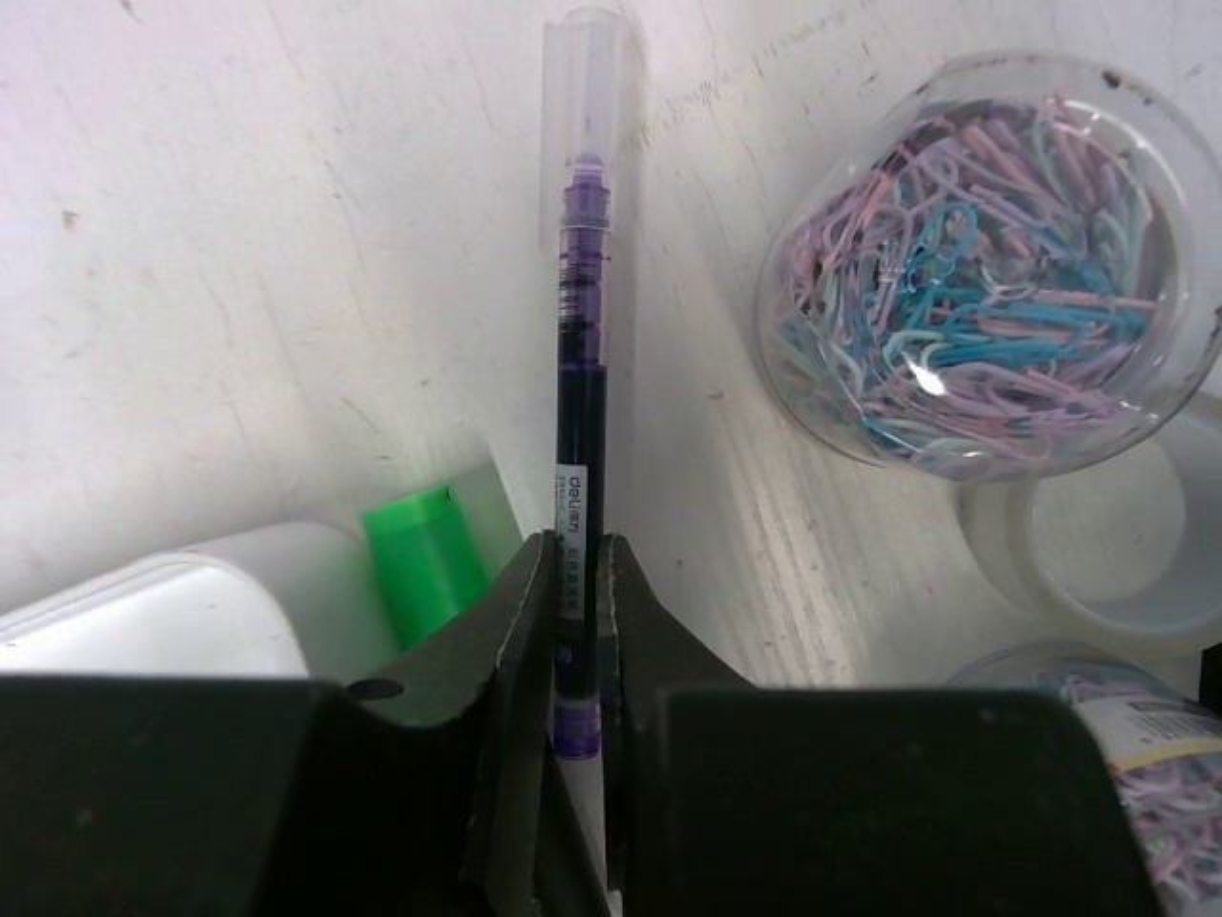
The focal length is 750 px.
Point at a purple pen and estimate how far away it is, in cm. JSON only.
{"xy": [579, 363], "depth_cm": 14.0}
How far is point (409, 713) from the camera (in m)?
0.065
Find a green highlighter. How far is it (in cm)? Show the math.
Location: (424, 564)
Opposite edges: (377, 582), (475, 546)
Apparent span = √((475 - 377)² + (582 - 546)²) = 104 px
Actual span ≈ 2.0 cm
Distance = focal length × actual span / apparent span = 750 × 2.0 / 104 = 14.4 cm
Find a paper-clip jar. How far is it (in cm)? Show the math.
Location: (993, 268)
Opposite edges: (989, 54), (989, 480)
Apparent span = 480 - 54 = 426 px
Actual span ≈ 5.9 cm
Distance = focal length × actual span / apparent span = 750 × 5.9 / 426 = 10.4 cm
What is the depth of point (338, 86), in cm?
15.6
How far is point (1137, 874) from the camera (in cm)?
2.9
